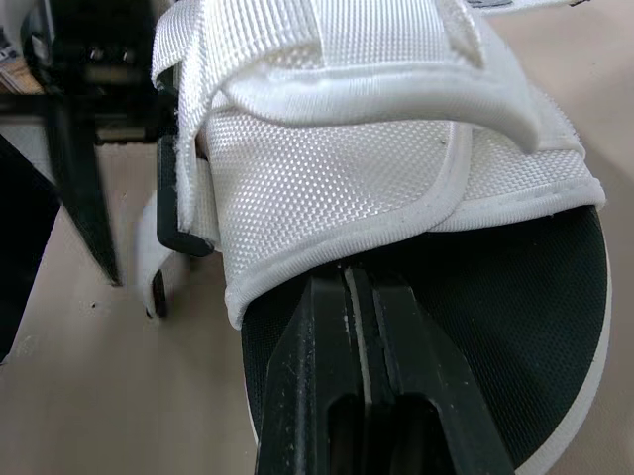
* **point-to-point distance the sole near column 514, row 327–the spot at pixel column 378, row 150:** 51 mm
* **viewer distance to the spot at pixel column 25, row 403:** 142 mm
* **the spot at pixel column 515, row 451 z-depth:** 77 mm
